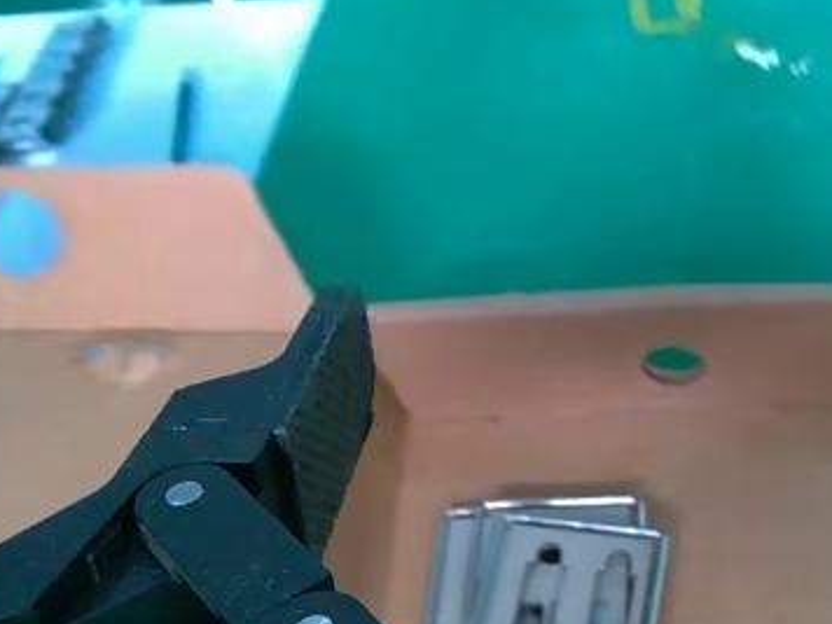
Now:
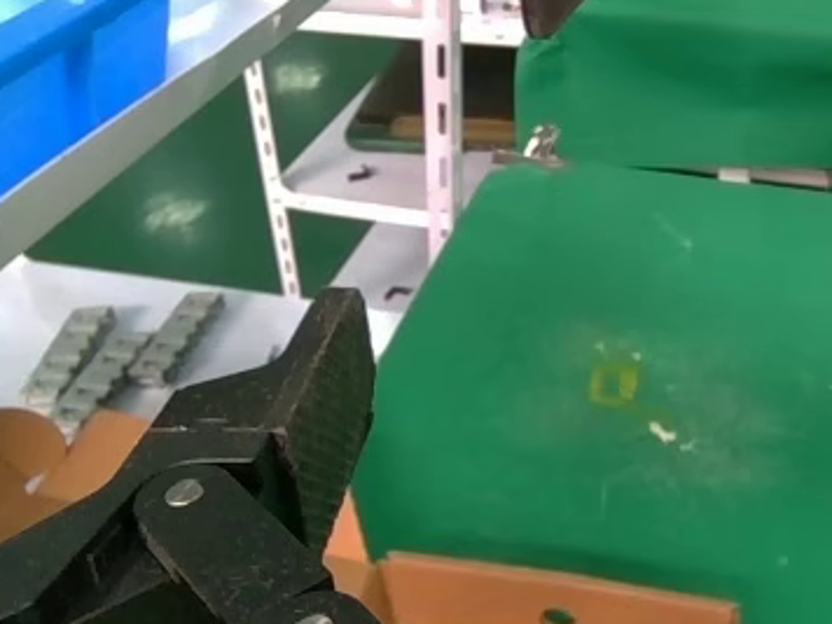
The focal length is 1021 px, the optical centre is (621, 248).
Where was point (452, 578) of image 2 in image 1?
[480, 329]
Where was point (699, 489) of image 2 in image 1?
out of view
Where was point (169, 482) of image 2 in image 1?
on the gripper
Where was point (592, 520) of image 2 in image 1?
[683, 199]
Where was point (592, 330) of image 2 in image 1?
out of view
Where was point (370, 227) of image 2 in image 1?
out of view
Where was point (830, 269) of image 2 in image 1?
out of view
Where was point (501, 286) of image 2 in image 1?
out of view
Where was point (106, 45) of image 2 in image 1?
out of view
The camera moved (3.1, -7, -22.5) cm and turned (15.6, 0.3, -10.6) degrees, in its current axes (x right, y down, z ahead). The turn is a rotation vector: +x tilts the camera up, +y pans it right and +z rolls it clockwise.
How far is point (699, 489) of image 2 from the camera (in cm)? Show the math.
Match in image 1: out of view, so can't triangulate
Estimated depth ≈ 60.8 cm
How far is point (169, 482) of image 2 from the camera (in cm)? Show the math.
Match in image 1: it moves with the camera, so can't triangulate
Estimated depth ≈ 10.6 cm
